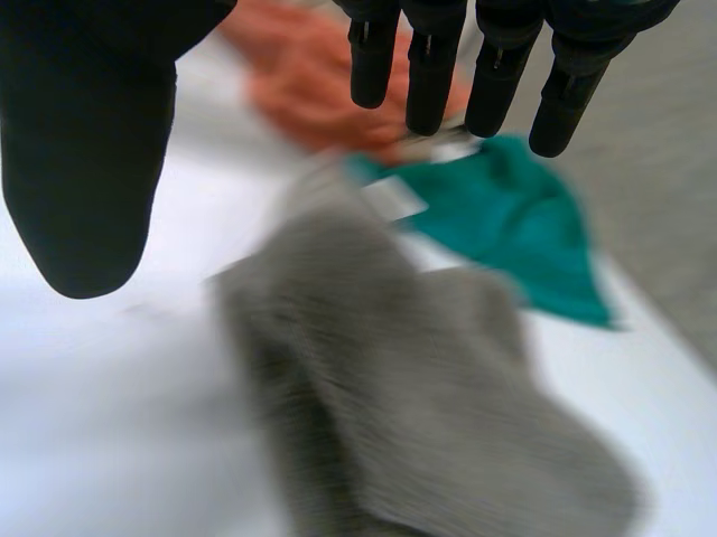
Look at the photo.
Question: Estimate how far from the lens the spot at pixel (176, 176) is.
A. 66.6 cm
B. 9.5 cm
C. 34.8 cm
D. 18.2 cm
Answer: C

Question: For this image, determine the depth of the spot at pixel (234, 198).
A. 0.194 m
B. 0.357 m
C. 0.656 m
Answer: B

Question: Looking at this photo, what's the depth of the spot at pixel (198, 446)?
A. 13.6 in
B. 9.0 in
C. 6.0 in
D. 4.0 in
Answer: B

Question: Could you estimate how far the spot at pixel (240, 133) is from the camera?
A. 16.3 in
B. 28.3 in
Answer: A

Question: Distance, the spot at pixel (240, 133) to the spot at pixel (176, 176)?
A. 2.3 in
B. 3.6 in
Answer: B

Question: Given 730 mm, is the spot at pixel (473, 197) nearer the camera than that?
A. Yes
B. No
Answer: A

